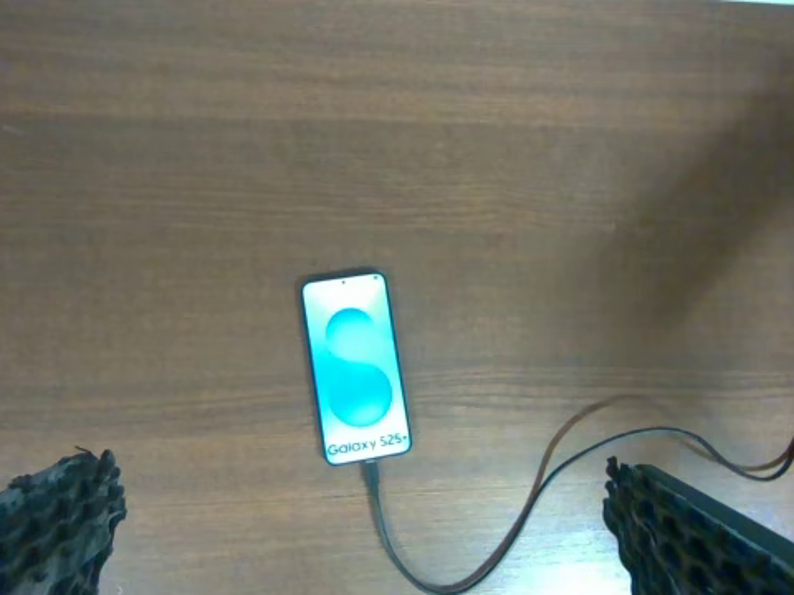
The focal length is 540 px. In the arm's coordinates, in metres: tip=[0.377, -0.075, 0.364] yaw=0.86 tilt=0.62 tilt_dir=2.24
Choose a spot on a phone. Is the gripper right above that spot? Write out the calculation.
Phone: at (361, 399)
Going straight down, the gripper lands at: (313, 402)
Offset right in the picture ≈ 0.040 m
Offset up in the picture ≈ 0.003 m
Picture right, in the arm's axes = (cos(yaw), sin(yaw)) = (cos(0.86), sin(0.86)) = (0.652, 0.758)
Picture up, in the arm's axes = (-sin(yaw), cos(yaw)) = (-0.758, 0.652)
Move = offset right × picture right + offset up × picture up = 0.040 × (0.652, 0.758) + 0.003 × (-0.758, 0.652) = (0.024, 0.032) m
Target = tip + move = (0.377, -0.075) + (0.024, 0.032) = (0.401, -0.043) m
Distance to move = √(0.024² + 0.032²) = 0.040 m
Lined up (within 0.02 m)? 0.040 ≥ 0.02, so no
